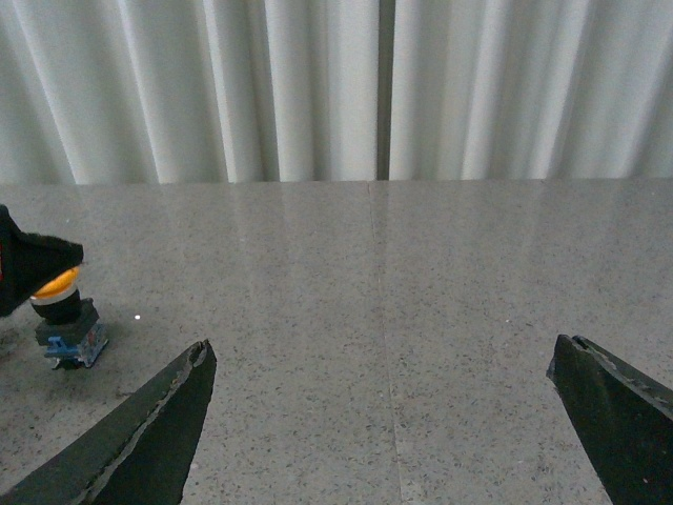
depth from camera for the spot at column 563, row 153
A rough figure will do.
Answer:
about 67 centimetres
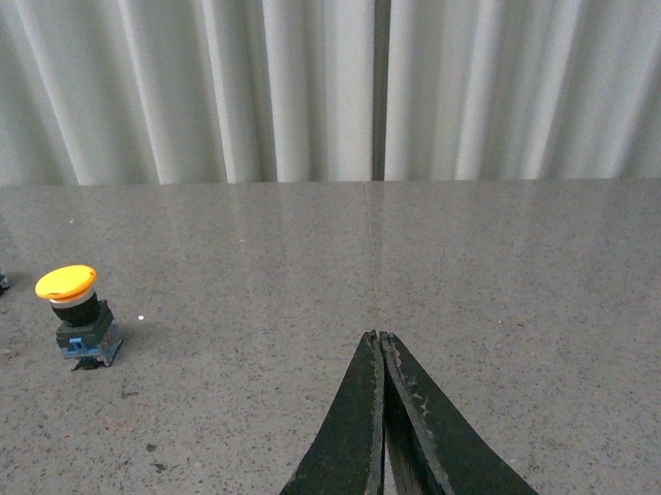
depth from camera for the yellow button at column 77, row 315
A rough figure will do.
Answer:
about 29 centimetres
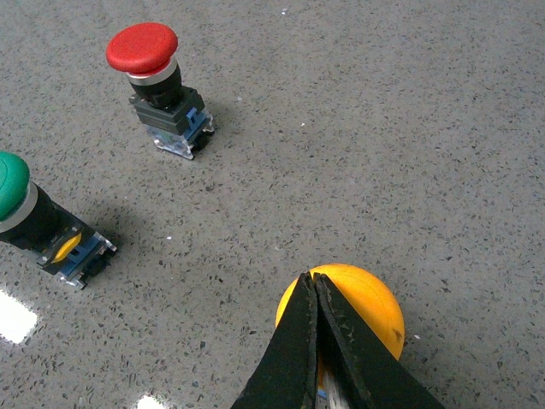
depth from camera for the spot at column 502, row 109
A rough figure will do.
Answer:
about 23 centimetres
